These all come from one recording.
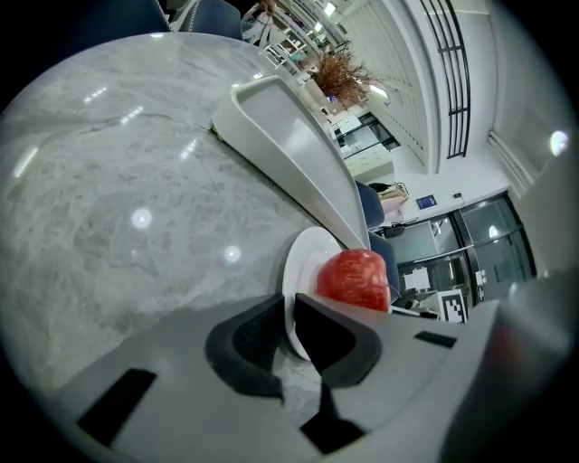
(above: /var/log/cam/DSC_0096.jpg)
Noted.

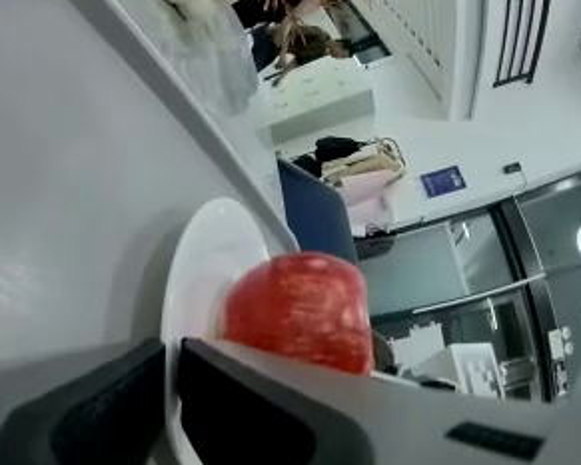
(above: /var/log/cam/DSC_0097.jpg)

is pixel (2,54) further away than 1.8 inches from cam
Yes.

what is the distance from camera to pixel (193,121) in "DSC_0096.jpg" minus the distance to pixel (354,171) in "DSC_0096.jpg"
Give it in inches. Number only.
-135.2

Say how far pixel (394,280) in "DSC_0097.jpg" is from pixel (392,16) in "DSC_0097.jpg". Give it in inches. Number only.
142.9

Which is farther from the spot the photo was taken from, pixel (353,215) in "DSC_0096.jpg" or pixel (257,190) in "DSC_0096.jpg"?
pixel (353,215) in "DSC_0096.jpg"

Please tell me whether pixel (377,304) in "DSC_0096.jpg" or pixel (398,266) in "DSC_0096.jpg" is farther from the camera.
pixel (398,266) in "DSC_0096.jpg"

